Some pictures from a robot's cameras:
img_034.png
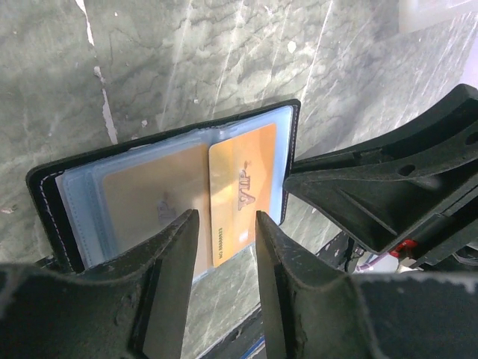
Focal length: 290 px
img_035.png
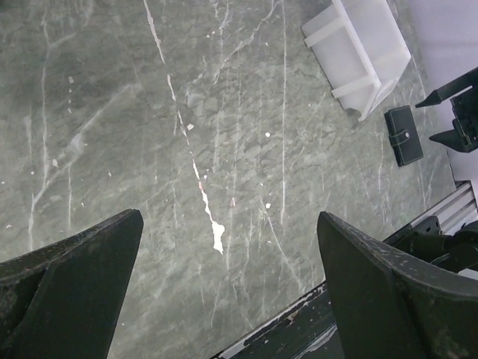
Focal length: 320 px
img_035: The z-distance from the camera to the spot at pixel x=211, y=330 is 362 mm.
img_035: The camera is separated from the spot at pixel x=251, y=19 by 439 mm.
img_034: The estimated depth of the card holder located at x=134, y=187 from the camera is 126 mm.
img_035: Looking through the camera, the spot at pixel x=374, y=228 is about 535 mm away.
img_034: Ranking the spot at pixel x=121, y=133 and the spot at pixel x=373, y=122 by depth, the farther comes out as the spot at pixel x=373, y=122.
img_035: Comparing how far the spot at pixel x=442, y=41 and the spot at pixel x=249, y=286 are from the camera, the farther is the spot at pixel x=442, y=41.
